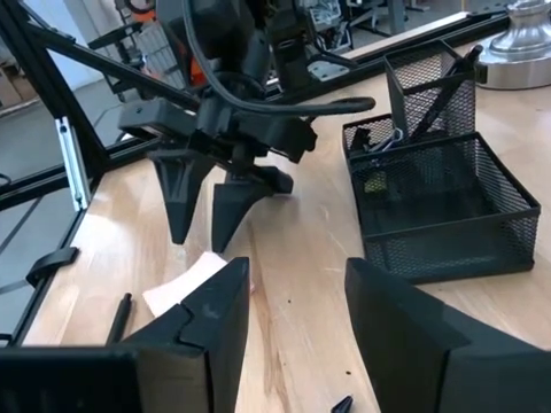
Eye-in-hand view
Question: Please work out how wide the organizer near (449,212) is. In centimetres, please. No need to be exact. Number only.
Answer: 13

